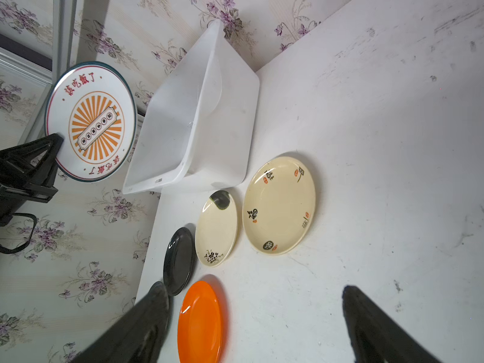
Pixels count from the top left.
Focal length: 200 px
Q: What lateral offset separates the white plastic bin at [191, 152] from the gripper's fingertips?
a: right: 3.6 in b: left: 3.6 in
A: b
Q: Does reaching the small cream plate at [280, 194] mean moving the hand left or right?
a: right b: left
A: a
Q: if the hand moves 5 in straight ahead, does it still fall short of the white plastic bin at [191, 152]
a: No b: Yes
A: b
